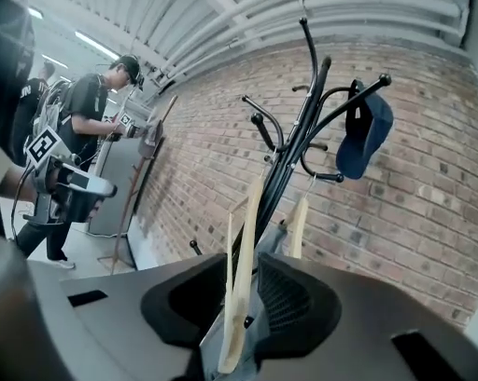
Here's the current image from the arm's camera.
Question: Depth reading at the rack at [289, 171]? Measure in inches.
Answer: 11.4

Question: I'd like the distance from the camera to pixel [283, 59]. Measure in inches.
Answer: 29.7

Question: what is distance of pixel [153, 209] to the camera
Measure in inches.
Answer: 52.0

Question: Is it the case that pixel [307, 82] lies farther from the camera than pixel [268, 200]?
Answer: yep

